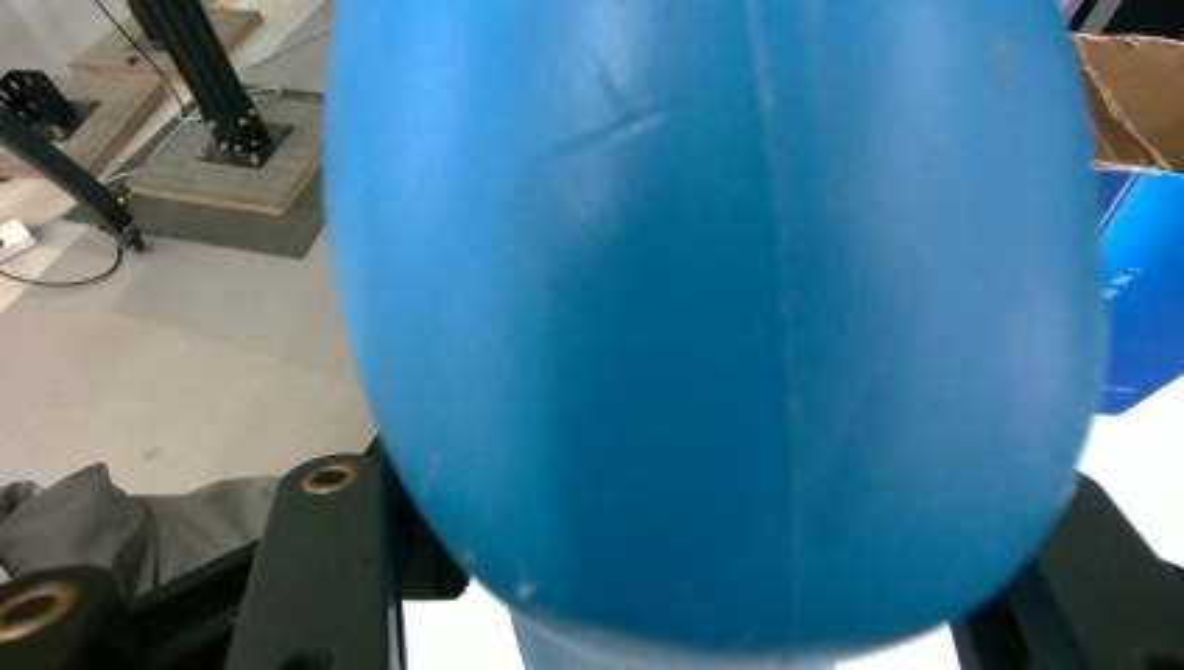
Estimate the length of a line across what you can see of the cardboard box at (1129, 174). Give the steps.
Actual size ~ 19.0 cm
Endpoints: (1129, 37), (1129, 406)
Apparent size = 406 - 37 = 369 px
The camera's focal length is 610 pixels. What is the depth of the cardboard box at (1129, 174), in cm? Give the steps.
Depth = focal length * actual size / apparent size = 610 * 19.0 / 369 = 31.4 cm
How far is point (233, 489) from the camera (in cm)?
44.7
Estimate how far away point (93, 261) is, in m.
1.306
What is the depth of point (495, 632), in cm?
27.7
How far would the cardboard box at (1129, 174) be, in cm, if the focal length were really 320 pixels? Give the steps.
Depth = focal length * actual size / apparent size = 320 * 19.0 / 369 = 16.5 cm
